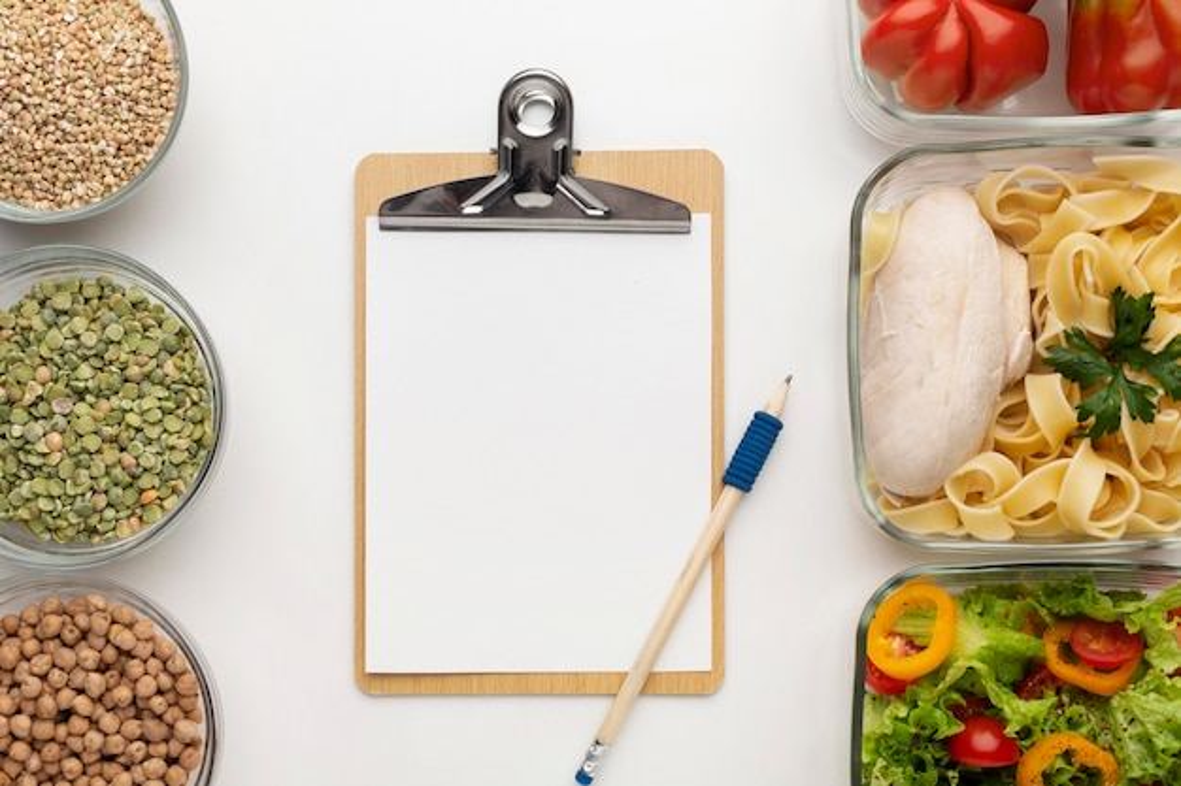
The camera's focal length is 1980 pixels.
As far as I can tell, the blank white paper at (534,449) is 0.846 m from the camera.
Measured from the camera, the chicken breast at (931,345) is 0.795 m away.
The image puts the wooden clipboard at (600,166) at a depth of 0.849 m.
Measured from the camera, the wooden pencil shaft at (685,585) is 0.838 m away.
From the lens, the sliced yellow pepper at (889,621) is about 0.810 m away.
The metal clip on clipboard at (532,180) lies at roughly 0.845 m from the camera.
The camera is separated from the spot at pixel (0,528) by 0.823 m.
